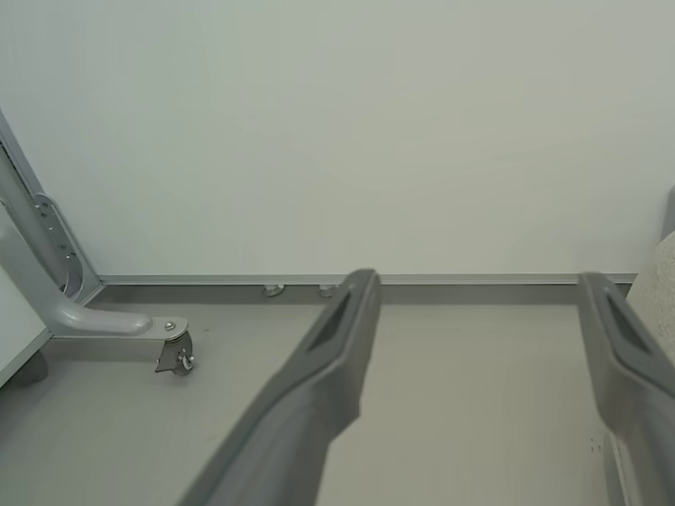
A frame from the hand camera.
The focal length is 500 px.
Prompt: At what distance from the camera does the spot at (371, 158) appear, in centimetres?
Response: 67.9cm

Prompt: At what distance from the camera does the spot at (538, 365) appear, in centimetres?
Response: 65.2cm

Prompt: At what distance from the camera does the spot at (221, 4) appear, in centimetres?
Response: 62.0cm

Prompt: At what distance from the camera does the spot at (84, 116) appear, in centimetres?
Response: 76.5cm

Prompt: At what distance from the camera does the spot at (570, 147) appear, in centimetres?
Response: 58.8cm

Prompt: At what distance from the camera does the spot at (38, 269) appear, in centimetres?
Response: 79.6cm

